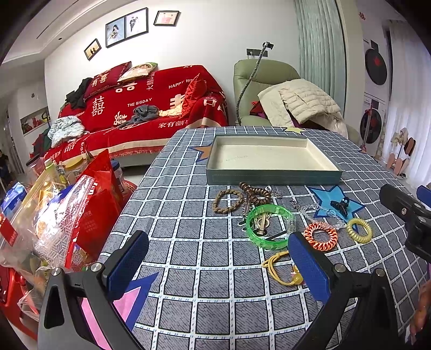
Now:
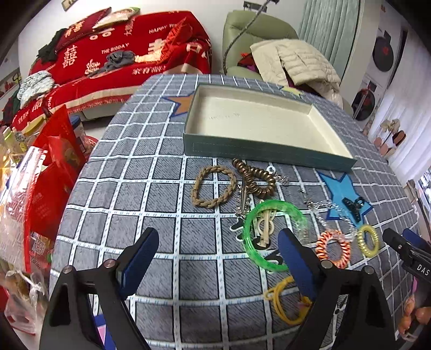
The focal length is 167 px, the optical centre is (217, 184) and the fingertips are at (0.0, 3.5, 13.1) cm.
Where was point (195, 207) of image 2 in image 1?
[215, 213]
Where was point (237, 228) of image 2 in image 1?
[242, 224]
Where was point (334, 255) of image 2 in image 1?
[322, 240]
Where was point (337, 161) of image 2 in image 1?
[325, 175]
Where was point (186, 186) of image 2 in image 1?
[208, 202]
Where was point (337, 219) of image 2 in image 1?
[325, 217]
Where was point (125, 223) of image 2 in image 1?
[166, 223]
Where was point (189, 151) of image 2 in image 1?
[210, 181]
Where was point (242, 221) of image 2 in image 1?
[246, 219]
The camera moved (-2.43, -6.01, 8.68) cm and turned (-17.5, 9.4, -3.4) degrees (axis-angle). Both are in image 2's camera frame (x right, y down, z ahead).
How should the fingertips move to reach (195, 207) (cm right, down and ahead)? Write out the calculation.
In image 1: (215, 213)
Lens distortion: small
Corrected for the turn = (215, 213) rotated by (17.5, -9.4, 3.4) degrees = (187, 161)
Parallax in y = 161 - 207 = -46 px
Pixels from centre = 161 - 184 = -23 px
Depth = (focal length * move down - pixels from centre * move ahead) / parallax = (167 * (-6.01) - (-23) * 8.68) / (-46) = (-1003.67 - (-199.64)) / (-46) = -804.03 / (-46) = 17.5 cm
Right of the camera = (x - centre x) * depth / focal length = (195 - 217) * 17.5 / 167 = -2.3 cm
Down from the camera = (y - centre y) * depth / focal length = (207 - 184) * 17.5 / 167 = 2.4 cm
From the fingertips = (right, down, depth) - fingertips = (-2.3, 2.4, 17.5) - (0.0, 3.5, 13.1) = (-2.3, -1.1, 4.4) cm
Between the fingers? no
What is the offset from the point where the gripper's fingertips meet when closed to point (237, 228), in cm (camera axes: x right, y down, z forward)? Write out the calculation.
In image 1: (242, 224)
Lens distortion: small
Corrected for the turn = (242, 224) rotated by (17.5, -9.4, 3.4) degrees = (213, 173)
Parallax in y = 173 - 228 = -55 px
Pixels from centre = 173 - 184 = -11 px
Depth = (focal length * move down - pixels from centre * move ahead) / parallax = (167 * (-6.01) - (-11) * 8.68) / (-55) = (-1003.67 - (-95.48)) / (-55) = -908.19 / (-55) = 16.5 cm
Right of the camera: about 2.0 cm
Down from the camera: about 4.5 cm
From the fingertips = (right, down, depth) - fingertips = (2.0, 4.5, 16.5) - (0.0, 3.5, 13.1) = (2.0, 1.0, 3.4) cm
Between the fingers? no
